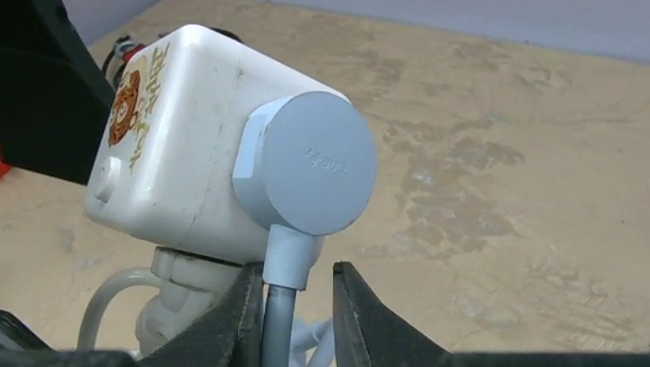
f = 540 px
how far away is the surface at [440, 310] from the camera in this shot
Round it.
Around 0.37 m.

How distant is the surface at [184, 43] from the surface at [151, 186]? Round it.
Around 0.04 m.

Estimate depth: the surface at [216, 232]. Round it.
Around 0.13 m.

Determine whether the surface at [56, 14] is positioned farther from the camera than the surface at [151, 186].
Yes.

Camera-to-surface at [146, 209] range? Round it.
Around 0.12 m.

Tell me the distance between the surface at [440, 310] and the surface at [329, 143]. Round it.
Around 0.27 m.

